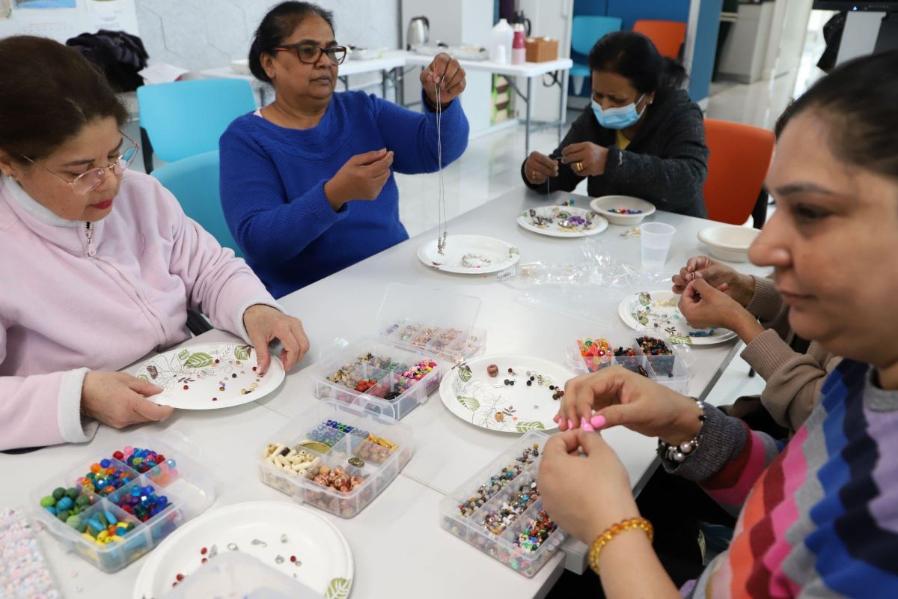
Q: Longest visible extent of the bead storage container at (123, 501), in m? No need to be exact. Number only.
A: 0.17
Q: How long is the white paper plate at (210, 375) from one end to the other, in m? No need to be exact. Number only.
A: 0.18
